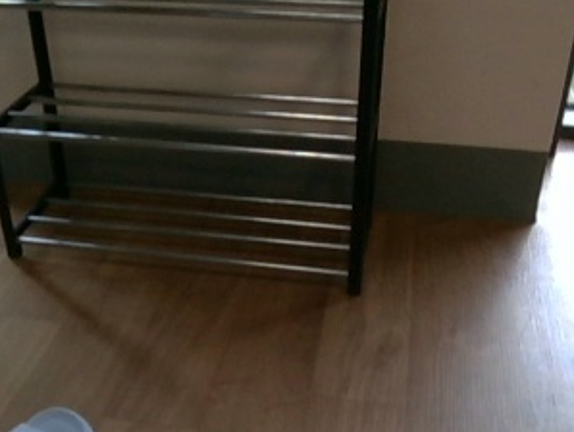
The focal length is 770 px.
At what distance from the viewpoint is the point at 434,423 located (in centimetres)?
80.1

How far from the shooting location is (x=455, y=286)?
1035mm

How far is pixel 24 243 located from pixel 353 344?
52.2 cm

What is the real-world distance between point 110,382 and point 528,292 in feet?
1.81

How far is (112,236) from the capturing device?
1.14 m

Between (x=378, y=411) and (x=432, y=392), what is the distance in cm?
7.1

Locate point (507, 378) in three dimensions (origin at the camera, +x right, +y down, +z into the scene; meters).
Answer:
(0.249, 0.185, 0.865)

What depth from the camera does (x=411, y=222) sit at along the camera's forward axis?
1191mm

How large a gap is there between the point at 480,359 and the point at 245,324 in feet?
0.93

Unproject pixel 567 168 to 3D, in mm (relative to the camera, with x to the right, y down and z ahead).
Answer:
(487, -80, 1364)

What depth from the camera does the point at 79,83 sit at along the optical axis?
4.071 feet

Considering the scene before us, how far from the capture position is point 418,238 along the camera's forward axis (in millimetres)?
1148

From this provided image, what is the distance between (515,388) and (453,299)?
179 millimetres

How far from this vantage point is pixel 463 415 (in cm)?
81.0

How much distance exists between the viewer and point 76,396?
0.83 meters

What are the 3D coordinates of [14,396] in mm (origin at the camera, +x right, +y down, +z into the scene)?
(-304, 201, 831)

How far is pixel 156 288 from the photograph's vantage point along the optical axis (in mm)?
1024

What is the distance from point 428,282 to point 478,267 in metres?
0.09
